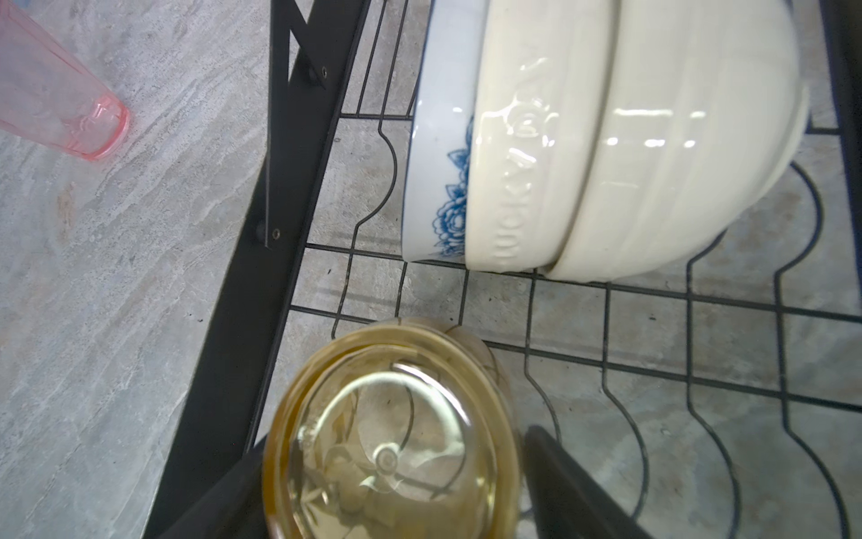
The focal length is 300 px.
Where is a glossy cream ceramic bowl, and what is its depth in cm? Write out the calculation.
Location: (549, 40)
Endpoints: (473, 125), (593, 142)
Size in the image = √((593 − 473)² + (142 − 125)²) = 121 px
Actual size ≈ 3.3 cm
Depth = focal length × actual size / size in the image = 300 × 3.3 / 121 = 8.2 cm
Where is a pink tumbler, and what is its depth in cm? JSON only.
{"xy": [61, 109], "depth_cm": 23.4}
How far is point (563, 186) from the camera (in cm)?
9.0
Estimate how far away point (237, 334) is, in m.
0.15
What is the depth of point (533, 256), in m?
0.11
